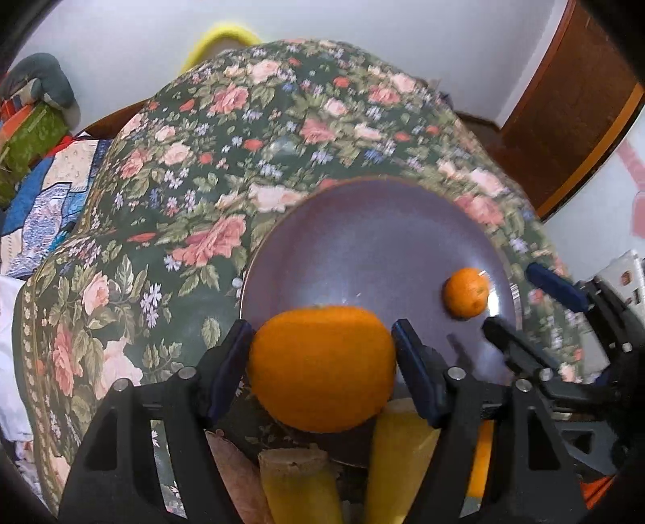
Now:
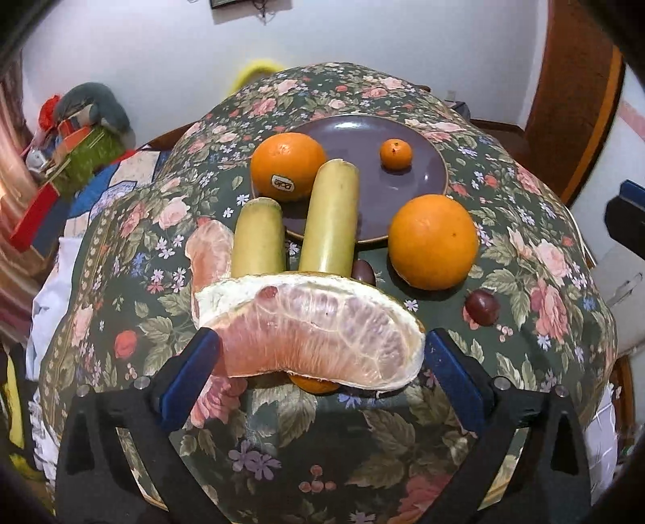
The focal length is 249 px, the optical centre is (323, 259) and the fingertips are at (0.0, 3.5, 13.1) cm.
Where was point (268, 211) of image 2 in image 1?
[316, 490]
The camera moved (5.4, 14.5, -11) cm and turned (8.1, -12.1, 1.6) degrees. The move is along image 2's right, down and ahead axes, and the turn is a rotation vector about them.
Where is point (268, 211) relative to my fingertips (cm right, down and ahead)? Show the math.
In image 1: (316, 490)
Lens distortion: too large to triangulate
Depth by eye ≈ 17.0 cm
Right of the camera = (x − centre x) × depth / focal length = (268 − 323) × 17.0 / 249 = -3.8 cm
Down from the camera = (y − centre y) × depth / focal length = (211 − 259) × 17.0 / 249 = -3.3 cm
Offset = (right, down, depth) − fingertips = (-3.8, -3.3, 17.0) − (0.0, 3.5, 13.1) = (-3.8, -6.8, 3.9) cm
Between the fingers? no
